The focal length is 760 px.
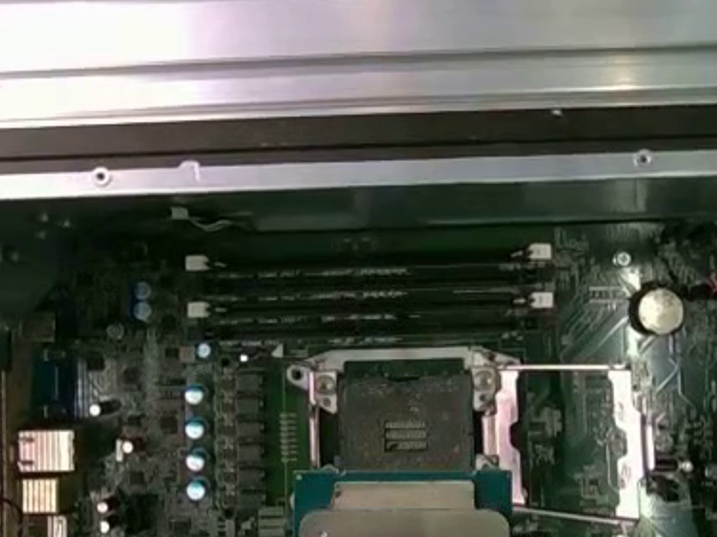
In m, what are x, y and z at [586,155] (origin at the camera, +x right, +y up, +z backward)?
(0.057, 0.028, -0.191)

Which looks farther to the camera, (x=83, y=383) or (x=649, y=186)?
(x=83, y=383)

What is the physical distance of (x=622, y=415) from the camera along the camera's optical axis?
0.952ft

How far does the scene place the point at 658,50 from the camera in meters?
0.360

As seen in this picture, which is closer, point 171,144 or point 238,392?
point 171,144

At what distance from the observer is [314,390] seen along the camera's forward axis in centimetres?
33.2

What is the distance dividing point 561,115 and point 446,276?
0.496 ft

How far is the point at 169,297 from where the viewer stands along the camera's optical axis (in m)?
0.338

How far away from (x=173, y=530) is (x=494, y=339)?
0.164 meters

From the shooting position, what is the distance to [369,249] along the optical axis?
33.8 centimetres

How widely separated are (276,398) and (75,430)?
0.276 ft

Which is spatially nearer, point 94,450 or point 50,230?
point 50,230

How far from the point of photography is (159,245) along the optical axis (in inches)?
13.44

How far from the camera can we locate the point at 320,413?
1.091 feet

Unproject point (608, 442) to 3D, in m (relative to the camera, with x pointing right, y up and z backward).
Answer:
(0.110, -0.076, -0.331)

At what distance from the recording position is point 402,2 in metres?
0.368

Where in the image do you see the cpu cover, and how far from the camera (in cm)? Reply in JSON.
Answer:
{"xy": [505, 442], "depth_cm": 32.3}

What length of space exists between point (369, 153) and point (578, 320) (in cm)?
18.0
